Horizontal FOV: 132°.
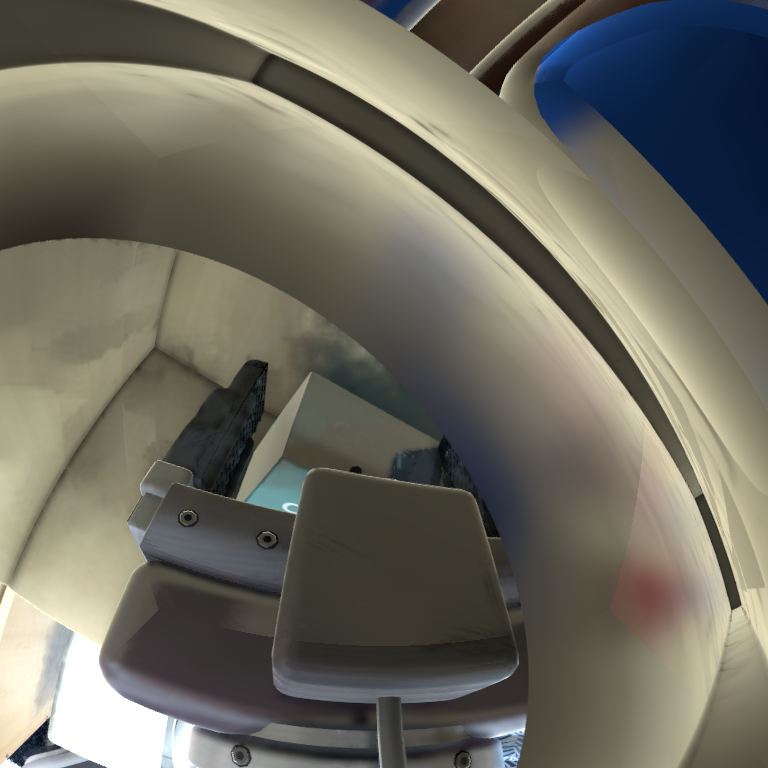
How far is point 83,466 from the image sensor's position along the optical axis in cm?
12.0

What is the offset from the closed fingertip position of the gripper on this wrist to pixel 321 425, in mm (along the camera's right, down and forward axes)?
(-13, 5, -25)

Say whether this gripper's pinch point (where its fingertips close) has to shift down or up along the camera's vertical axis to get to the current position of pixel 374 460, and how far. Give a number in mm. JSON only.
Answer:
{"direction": "down", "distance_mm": 21}

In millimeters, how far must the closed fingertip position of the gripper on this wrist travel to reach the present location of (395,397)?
51

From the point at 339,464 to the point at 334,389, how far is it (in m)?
0.038

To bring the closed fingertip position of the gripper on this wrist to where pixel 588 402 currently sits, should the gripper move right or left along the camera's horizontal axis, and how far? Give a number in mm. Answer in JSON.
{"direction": "right", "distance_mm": 51}

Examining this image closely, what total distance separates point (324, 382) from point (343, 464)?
0.040m

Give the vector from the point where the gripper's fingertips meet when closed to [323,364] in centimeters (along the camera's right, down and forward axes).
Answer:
(-2.3, -2.3, 3.4)

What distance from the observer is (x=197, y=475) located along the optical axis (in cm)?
8.0

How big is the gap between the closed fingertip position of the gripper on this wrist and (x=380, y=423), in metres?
0.013

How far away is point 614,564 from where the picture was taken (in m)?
0.024

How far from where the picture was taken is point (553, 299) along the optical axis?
15.1cm

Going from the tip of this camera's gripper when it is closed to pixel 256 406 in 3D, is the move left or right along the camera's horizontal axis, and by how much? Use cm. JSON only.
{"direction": "left", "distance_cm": 4.2}

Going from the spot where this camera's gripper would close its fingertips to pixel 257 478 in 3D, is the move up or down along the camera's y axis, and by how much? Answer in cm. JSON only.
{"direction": "down", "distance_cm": 3.0}

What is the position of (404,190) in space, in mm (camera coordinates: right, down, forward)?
(5, -49, 75)

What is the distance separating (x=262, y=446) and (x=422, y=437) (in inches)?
3.39

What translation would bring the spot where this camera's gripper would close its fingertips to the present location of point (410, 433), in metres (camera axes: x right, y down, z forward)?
(0.025, 0.013, 0.006)

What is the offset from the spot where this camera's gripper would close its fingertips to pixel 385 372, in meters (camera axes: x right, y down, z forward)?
(0.013, -0.018, 0.034)

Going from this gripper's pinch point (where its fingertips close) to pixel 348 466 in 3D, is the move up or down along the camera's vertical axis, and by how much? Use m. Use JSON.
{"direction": "down", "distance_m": 0.021}

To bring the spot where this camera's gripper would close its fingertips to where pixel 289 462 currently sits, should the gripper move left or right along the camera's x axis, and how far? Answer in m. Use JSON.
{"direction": "left", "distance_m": 0.022}
